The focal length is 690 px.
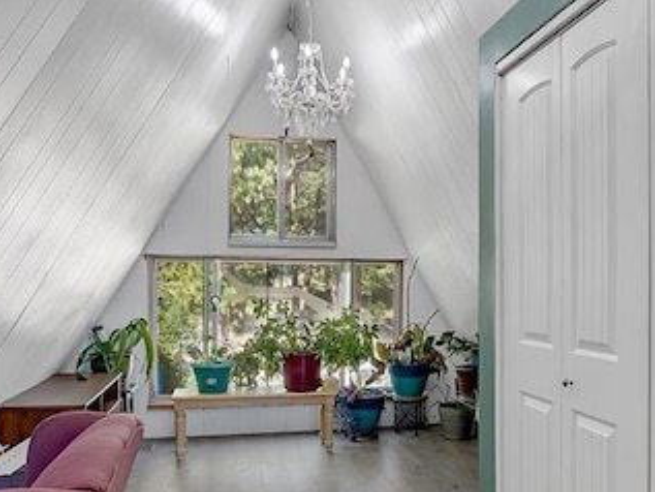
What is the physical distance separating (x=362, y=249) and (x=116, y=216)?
2276mm

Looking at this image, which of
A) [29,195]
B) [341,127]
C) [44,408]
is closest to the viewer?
[29,195]

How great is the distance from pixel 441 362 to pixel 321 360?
3.36ft

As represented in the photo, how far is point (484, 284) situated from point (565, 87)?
88cm

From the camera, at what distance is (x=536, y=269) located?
2384 millimetres

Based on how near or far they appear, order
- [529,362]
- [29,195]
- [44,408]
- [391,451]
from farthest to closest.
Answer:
[391,451]
[44,408]
[29,195]
[529,362]

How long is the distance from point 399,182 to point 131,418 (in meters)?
4.05

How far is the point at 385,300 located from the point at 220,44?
111 inches

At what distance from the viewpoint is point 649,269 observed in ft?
5.65

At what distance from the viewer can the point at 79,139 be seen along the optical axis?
3096 millimetres

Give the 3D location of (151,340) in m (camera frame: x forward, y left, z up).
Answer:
(5.76, 1.37, -0.77)

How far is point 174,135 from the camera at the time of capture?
182 inches

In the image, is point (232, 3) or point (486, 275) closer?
point (486, 275)

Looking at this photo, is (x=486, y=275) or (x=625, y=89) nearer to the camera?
(x=625, y=89)

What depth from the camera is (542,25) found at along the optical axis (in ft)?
7.77

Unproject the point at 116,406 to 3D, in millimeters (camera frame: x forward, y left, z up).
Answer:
(5327, 1527, -1197)

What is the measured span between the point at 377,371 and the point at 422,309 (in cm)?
69

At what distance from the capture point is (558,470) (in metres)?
2.16

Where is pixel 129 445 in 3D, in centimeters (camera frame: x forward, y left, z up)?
(136, 37, -38)

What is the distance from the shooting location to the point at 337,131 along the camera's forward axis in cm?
615

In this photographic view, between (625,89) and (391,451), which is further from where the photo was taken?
(391,451)

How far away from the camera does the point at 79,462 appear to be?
1.13 m

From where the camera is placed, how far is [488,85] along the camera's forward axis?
2.80 m
